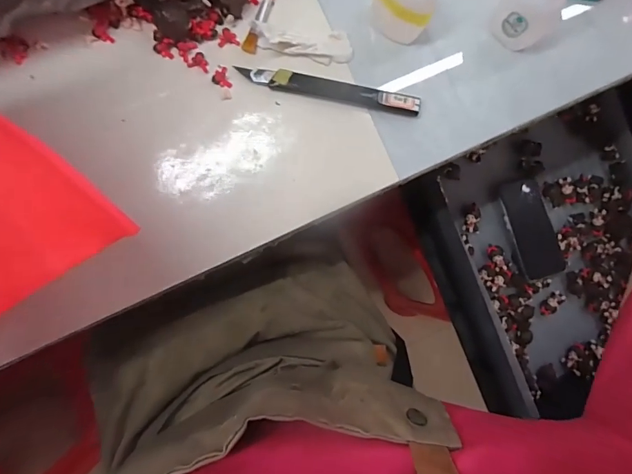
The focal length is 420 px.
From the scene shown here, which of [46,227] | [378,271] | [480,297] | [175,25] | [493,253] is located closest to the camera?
[46,227]

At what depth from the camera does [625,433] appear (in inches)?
7.02

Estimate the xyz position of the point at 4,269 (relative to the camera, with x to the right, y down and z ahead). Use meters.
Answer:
(-0.147, 0.015, 0.212)

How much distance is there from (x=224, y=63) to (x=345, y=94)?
97mm

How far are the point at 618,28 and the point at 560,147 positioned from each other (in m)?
0.324

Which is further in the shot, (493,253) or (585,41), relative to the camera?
(493,253)

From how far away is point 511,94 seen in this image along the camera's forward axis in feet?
1.147

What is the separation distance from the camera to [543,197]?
2.151 feet

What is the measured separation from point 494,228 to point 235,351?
1.470 feet

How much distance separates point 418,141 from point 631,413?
0.234 m

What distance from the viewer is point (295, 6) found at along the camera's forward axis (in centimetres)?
33.1

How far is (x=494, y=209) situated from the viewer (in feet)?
2.143

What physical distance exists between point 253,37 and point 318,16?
0.180ft

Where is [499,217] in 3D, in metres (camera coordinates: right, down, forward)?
(0.297, -0.032, 0.649)

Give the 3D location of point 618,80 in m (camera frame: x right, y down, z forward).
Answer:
(0.276, -0.142, 0.357)

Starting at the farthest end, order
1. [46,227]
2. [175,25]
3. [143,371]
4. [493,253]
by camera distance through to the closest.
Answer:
[493,253], [143,371], [175,25], [46,227]

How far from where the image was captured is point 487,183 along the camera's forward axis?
0.648m

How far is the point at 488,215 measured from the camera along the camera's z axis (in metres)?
0.652

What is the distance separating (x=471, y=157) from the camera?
25.03 inches

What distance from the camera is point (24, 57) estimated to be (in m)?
0.317

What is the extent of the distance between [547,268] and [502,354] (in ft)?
0.602

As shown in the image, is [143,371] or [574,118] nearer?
[143,371]
